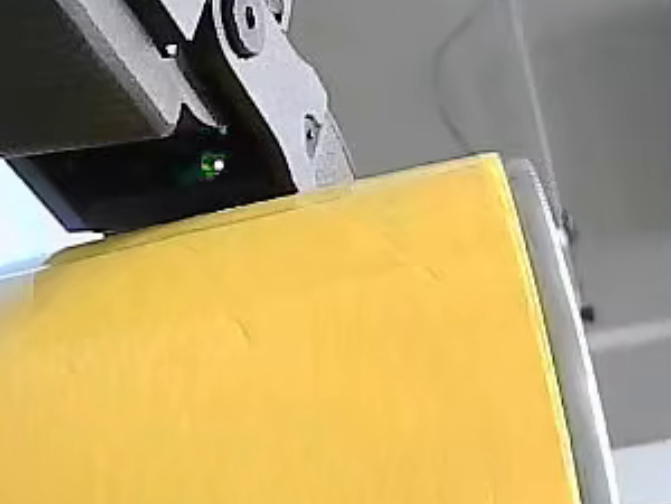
Operator: Depth of the surface at x=475, y=32 from the viewer, in m? A rough figure will do.
Robot: 2.5
Operator: Length of the straight line joining the surface at x=607, y=72 and the surface at x=376, y=153, in m? A rough figure will do.
Robot: 0.4
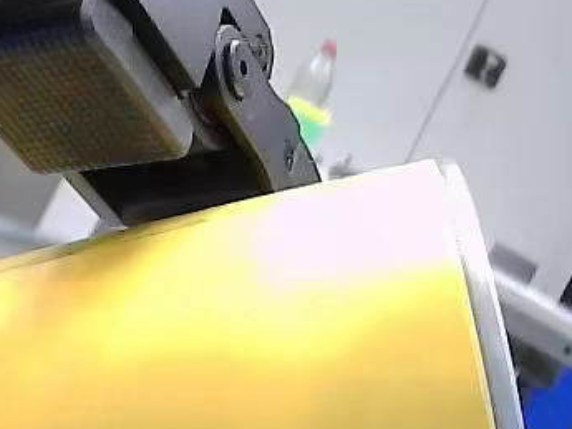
Operator: Depth of the surface at x=473, y=33 from the viewer, in m? A rough figure will do.
Robot: 2.3
Operator: Length of the straight line joining the surface at x=486, y=171 and the surface at x=473, y=33, in m? A rough figure will do.
Robot: 0.3
